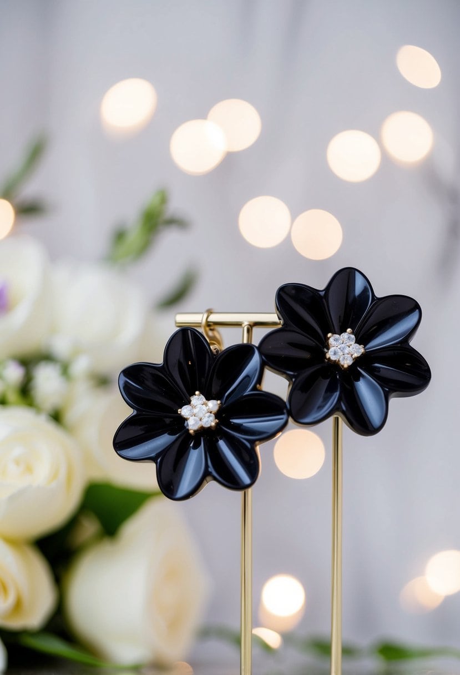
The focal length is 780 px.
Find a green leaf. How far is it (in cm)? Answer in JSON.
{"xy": [62, 649], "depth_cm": 21.5}
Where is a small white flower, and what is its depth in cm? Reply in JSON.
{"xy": [49, 386], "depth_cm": 22.8}
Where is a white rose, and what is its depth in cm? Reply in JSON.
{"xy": [140, 590], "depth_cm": 21.9}
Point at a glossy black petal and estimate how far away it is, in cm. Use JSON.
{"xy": [188, 361], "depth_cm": 18.3}
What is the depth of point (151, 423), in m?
0.182
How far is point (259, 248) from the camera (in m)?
0.268
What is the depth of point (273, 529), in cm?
26.4
